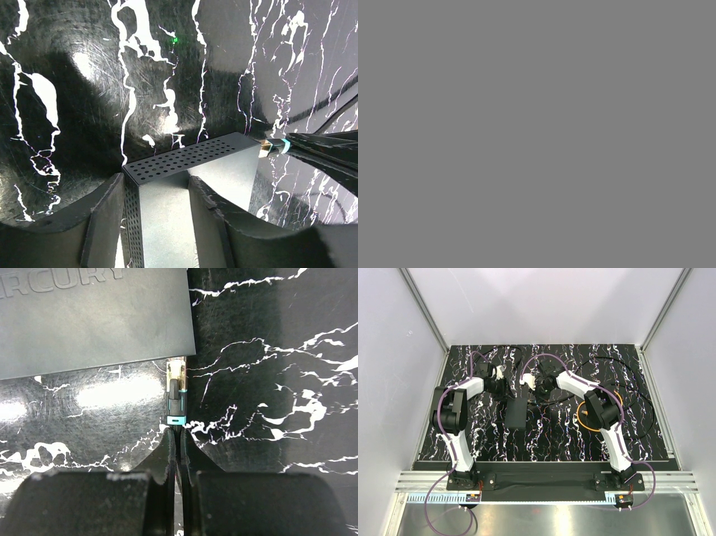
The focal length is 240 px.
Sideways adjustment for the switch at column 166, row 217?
Right: 0.006 m.
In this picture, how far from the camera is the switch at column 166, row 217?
0.153 m.
